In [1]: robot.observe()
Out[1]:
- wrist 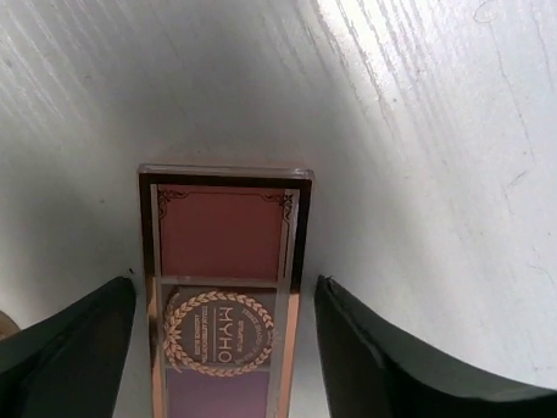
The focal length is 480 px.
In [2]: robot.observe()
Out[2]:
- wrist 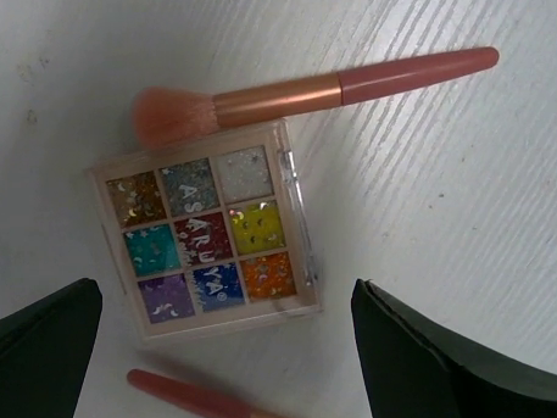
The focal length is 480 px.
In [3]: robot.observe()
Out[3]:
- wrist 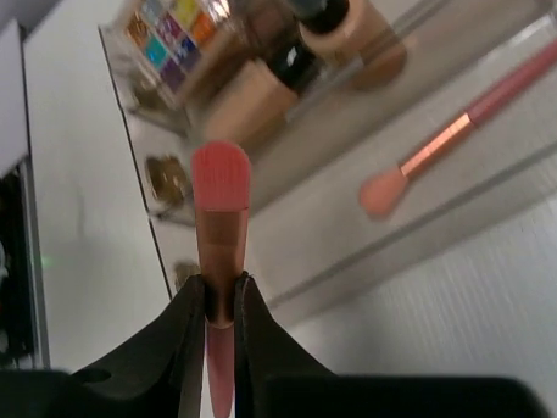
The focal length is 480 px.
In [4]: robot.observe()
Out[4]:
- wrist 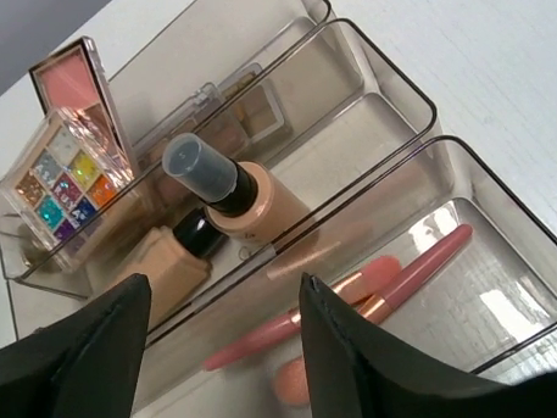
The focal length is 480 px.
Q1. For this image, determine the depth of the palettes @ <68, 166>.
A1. Depth: 273 mm.

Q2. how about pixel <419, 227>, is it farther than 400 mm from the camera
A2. no

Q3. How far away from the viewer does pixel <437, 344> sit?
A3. 214 mm or so.

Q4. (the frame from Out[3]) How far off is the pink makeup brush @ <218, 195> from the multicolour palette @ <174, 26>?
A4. About 221 mm.

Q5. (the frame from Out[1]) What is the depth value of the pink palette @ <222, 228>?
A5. Approximately 133 mm.

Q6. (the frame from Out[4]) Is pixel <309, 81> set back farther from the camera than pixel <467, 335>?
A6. yes

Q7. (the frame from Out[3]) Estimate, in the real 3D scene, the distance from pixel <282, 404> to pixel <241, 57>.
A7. Close to 294 mm.

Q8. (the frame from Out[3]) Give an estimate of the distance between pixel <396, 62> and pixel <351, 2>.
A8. Straight line: 48 mm.

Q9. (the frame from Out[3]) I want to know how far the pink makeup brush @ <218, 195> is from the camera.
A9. Looks like 123 mm.

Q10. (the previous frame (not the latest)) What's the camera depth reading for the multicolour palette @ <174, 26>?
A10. The multicolour palette @ <174, 26> sits about 306 mm away.

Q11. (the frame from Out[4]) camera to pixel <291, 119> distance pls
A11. Somewhere near 281 mm.

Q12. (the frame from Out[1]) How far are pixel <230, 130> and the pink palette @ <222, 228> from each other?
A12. roughly 27 mm

